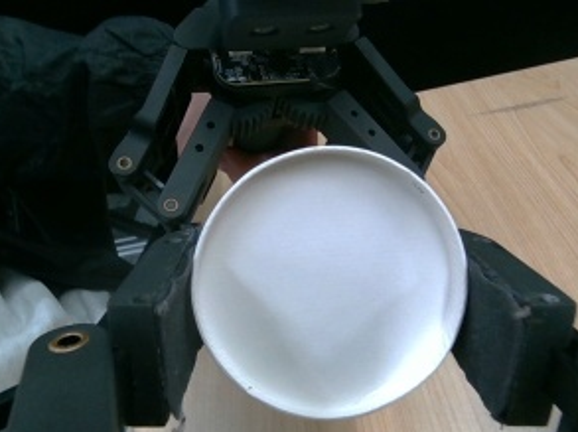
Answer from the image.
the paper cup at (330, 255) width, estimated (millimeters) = 51
